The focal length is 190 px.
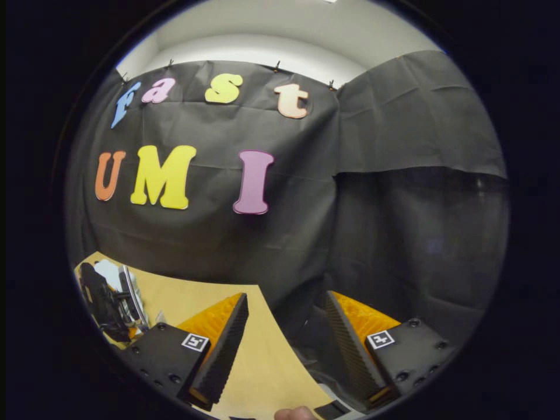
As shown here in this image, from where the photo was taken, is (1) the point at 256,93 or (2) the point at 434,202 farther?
(1) the point at 256,93

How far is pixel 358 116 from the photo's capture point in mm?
925

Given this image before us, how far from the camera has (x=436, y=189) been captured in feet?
1.84

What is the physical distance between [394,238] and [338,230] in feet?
1.16

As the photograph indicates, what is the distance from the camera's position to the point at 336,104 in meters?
1.07

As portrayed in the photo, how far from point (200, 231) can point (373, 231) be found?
799 mm

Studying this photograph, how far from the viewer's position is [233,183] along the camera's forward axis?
84.9 cm

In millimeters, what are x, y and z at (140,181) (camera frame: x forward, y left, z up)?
(733, 664, 173)

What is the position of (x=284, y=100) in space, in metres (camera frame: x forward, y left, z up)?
(0.952, -0.027, 0.729)

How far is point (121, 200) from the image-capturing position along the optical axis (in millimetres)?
692

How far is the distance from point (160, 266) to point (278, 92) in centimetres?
125.8

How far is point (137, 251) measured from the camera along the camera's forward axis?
2.443ft

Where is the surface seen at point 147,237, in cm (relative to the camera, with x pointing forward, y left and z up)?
(75.9, 64.2, -13.1)

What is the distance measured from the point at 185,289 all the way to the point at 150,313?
0.838ft

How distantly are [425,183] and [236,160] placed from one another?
0.84 m

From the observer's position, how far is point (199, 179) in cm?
82.0

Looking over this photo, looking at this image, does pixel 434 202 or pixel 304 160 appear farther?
pixel 304 160

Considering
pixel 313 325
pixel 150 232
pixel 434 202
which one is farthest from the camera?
pixel 313 325

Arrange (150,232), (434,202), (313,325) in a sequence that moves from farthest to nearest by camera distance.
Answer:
(313,325) → (150,232) → (434,202)

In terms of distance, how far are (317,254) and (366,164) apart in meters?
0.60

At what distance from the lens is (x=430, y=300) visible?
1.558 ft

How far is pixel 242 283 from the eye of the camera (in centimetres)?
87.3
